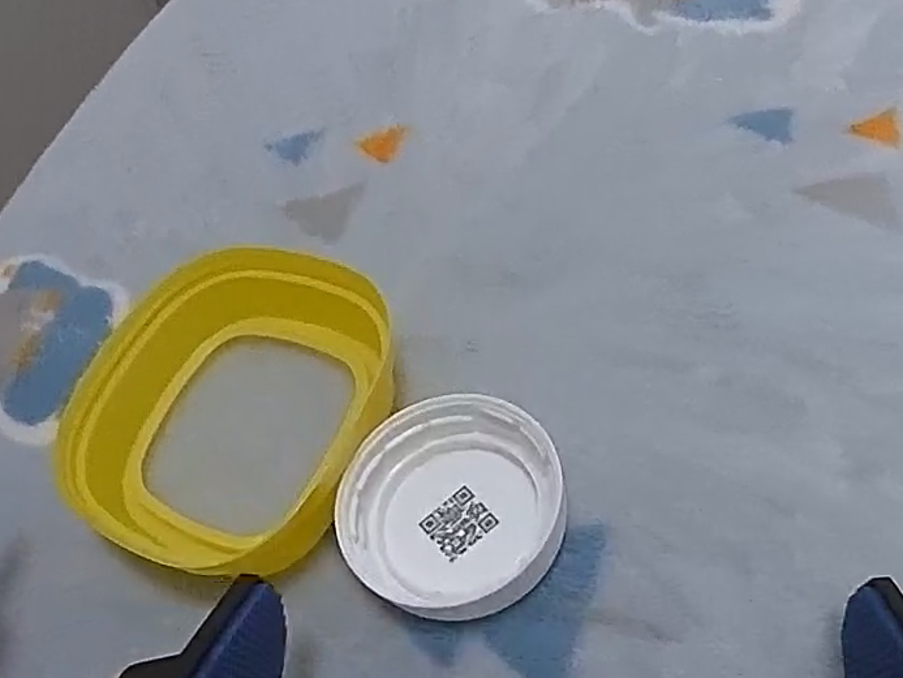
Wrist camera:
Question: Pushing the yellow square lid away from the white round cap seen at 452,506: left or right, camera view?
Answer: left

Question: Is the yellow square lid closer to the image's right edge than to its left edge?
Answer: no

